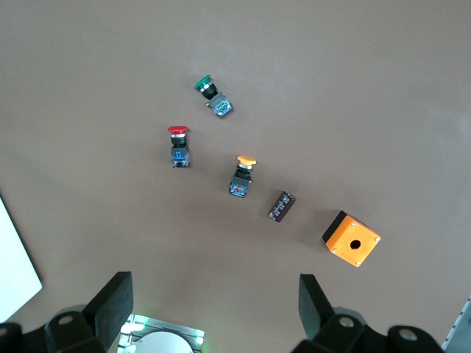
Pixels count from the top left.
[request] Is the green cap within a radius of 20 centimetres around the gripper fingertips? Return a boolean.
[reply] False
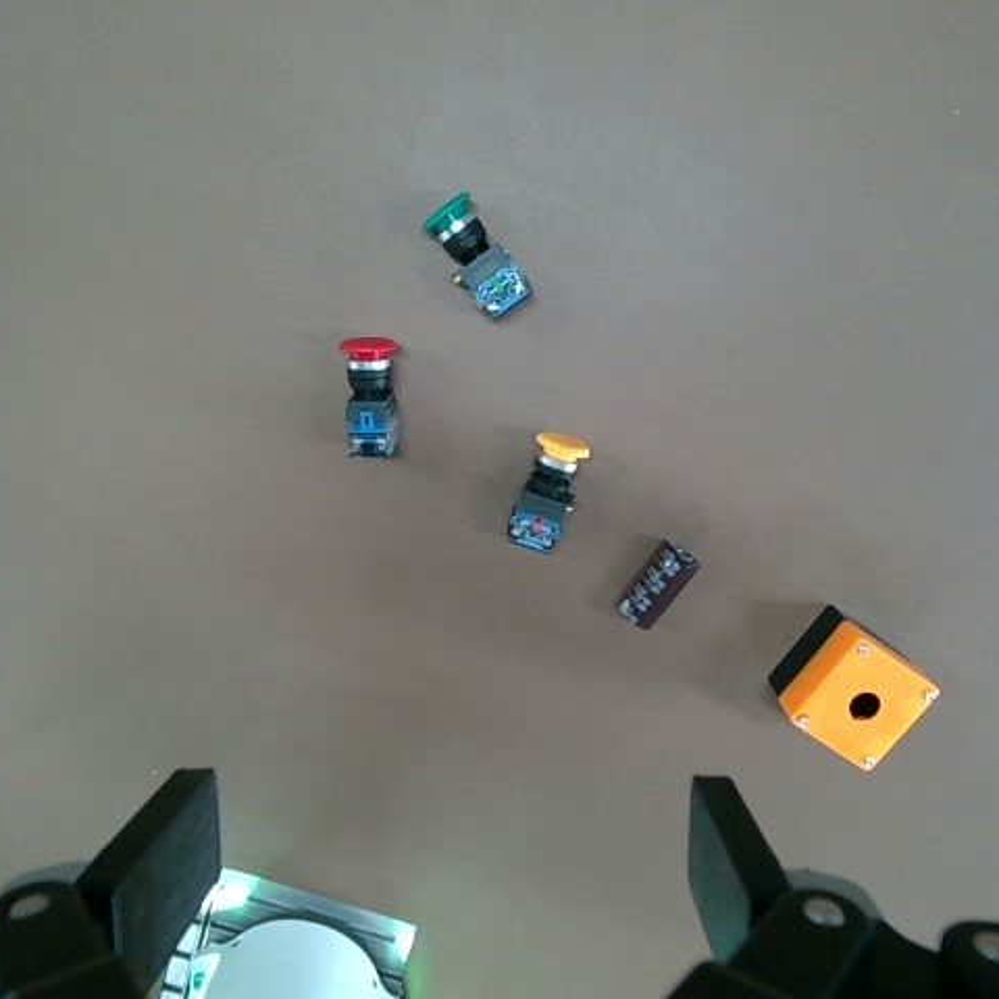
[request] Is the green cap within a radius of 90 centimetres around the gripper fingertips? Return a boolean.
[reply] True
